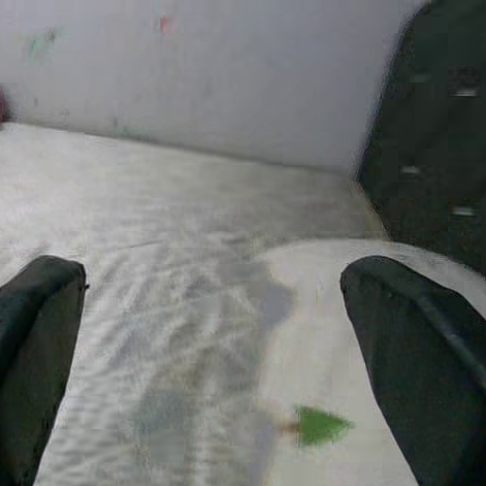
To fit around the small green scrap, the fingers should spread 2.8 centimeters.
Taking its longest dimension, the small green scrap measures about 4.6 centimeters.
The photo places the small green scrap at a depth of 35.8 centimeters.
